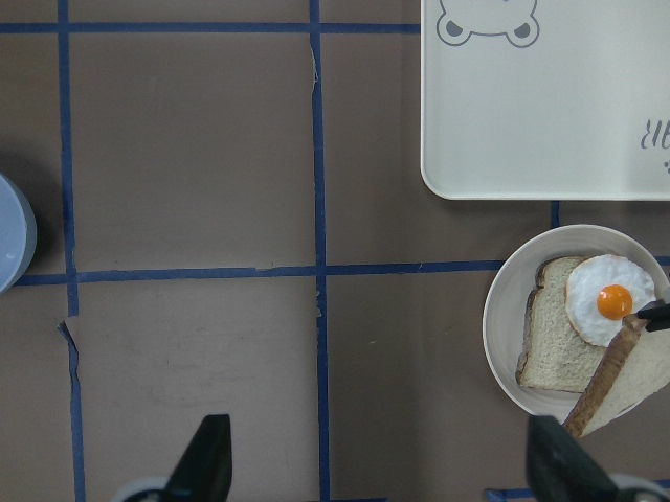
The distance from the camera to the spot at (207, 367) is 19.2 inches.
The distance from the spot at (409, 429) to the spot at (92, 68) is 18.5 inches.
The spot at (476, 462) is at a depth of 20.7 inches.
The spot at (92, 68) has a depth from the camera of 17.8 inches.
